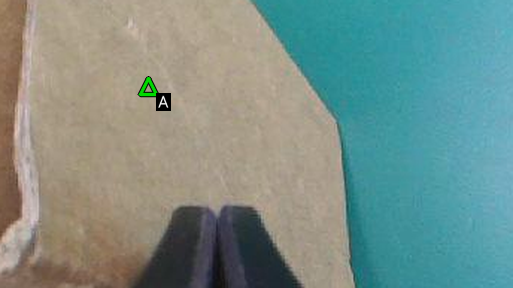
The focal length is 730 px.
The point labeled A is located 4.1 centimeters from the end effector's fingertips.
